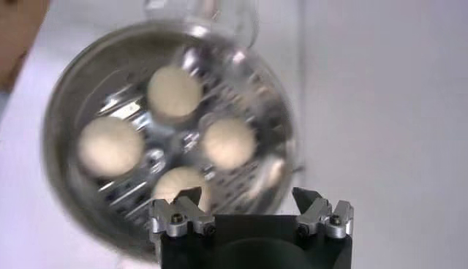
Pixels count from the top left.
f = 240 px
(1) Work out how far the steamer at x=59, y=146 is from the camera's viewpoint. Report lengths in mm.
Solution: Estimated at 266 millimetres.
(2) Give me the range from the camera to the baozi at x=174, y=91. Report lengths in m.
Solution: Around 0.337 metres.
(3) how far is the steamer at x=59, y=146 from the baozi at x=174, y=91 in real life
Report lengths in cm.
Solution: 15.2 centimetres or so.
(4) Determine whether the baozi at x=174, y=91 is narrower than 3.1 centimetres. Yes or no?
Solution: No.
